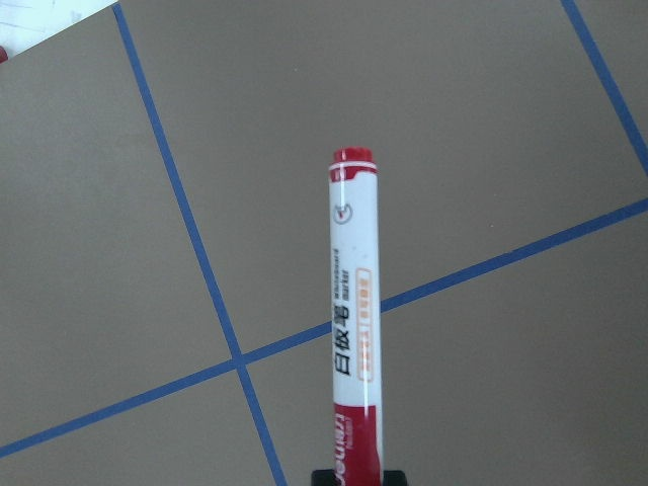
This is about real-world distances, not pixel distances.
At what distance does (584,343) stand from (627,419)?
0.228ft

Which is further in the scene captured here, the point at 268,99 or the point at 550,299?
the point at 268,99

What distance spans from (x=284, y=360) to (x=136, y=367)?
15.2 cm

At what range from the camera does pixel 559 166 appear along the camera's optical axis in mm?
411

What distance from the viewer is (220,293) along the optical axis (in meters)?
0.46

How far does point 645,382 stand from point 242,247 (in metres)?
0.37

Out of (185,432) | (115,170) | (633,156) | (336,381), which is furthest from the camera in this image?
(115,170)

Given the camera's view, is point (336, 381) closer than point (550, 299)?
Yes

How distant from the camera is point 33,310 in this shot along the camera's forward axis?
0.49 m

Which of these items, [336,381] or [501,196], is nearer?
[336,381]

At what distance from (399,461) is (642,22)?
44.1 centimetres

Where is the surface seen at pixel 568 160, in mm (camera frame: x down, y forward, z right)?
(-74, 410, 214)

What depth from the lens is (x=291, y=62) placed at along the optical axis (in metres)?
0.46

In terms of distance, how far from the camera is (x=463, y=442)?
1.345 ft

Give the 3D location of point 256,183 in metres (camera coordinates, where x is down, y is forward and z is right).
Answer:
(-0.060, 0.459, -0.066)

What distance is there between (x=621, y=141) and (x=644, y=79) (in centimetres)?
5.8

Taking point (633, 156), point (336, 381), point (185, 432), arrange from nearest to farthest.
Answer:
1. point (336, 381)
2. point (633, 156)
3. point (185, 432)

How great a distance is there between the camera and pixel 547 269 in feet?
1.34

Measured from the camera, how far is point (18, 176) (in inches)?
19.96

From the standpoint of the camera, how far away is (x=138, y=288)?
0.47m

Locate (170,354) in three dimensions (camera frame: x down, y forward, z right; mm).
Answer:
(108, 462, -151)

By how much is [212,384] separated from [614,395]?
35.6 cm

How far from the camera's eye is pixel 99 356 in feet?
1.56
